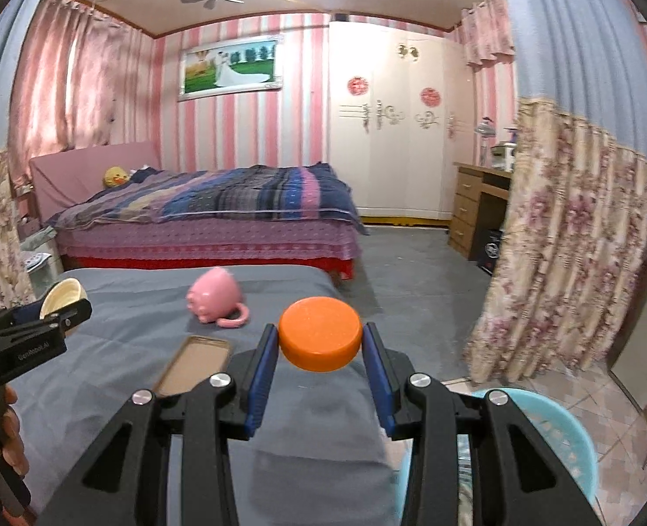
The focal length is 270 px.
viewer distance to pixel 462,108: 2.23 m
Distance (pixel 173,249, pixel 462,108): 2.92 m
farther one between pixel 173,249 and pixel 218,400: Pixel 173,249
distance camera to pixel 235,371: 0.08 m
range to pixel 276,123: 2.83 m
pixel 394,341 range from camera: 1.10 m
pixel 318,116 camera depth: 2.82 m
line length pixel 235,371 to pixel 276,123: 3.25 m
